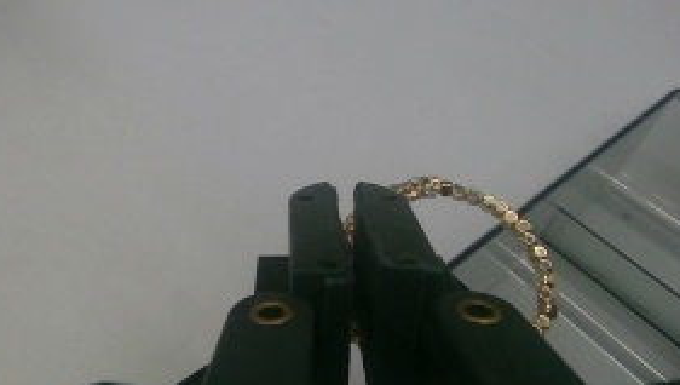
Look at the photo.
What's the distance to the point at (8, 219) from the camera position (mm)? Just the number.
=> 172
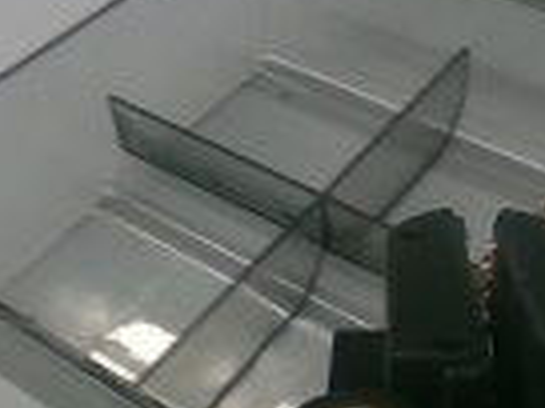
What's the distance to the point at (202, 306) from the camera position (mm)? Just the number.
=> 191
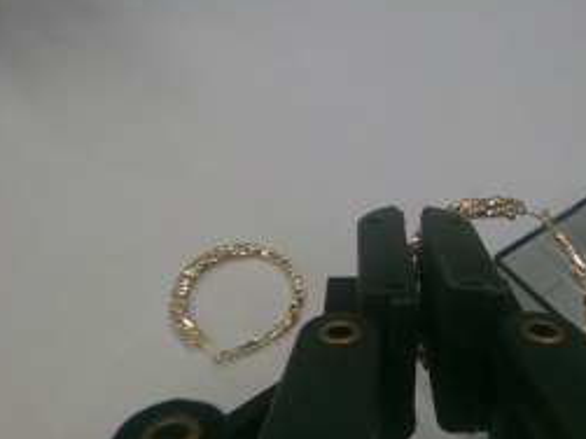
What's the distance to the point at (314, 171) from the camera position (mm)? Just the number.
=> 223
